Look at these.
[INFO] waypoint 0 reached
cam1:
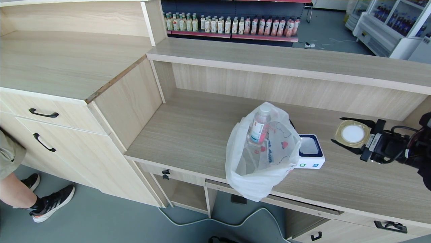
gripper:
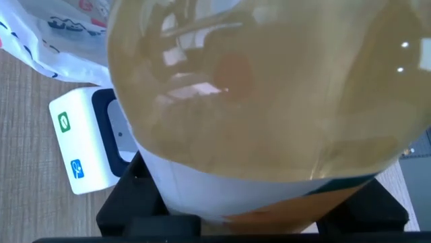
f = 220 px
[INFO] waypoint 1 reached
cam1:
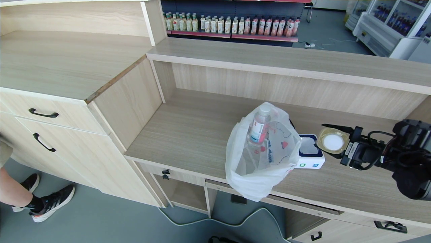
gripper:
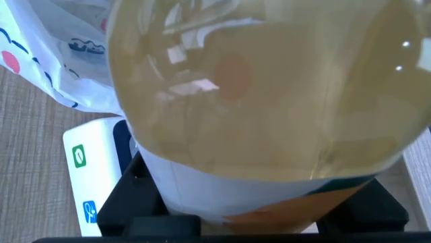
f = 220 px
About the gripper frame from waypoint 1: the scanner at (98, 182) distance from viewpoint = 17.5 cm.
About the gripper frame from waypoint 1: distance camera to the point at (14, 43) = 13.0 cm.
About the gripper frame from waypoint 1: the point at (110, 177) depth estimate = 17.1 cm.
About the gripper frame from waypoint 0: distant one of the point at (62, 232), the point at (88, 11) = The point at (88, 11).
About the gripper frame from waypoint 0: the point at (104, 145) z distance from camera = 20.5 cm.
